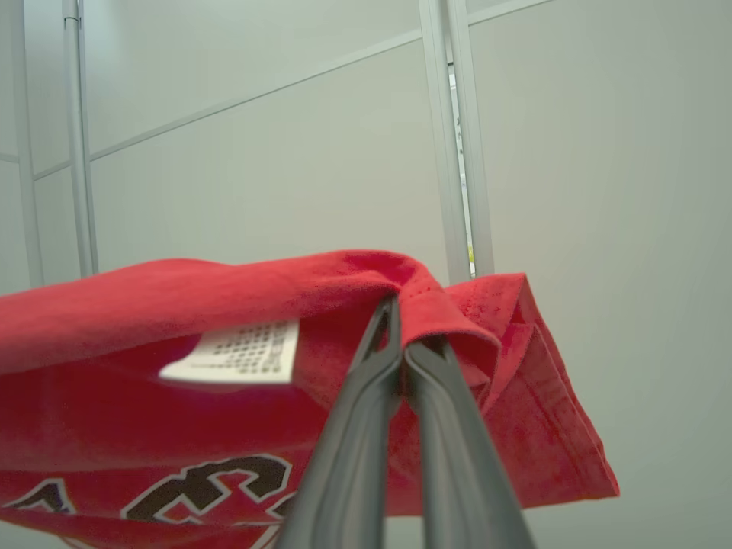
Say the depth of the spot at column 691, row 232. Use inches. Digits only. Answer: 19.1
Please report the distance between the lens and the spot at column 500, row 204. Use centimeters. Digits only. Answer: 58.5
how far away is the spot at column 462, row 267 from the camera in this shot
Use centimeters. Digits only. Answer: 61.3
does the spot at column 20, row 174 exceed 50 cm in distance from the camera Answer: yes
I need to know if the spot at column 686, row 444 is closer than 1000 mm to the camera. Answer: yes
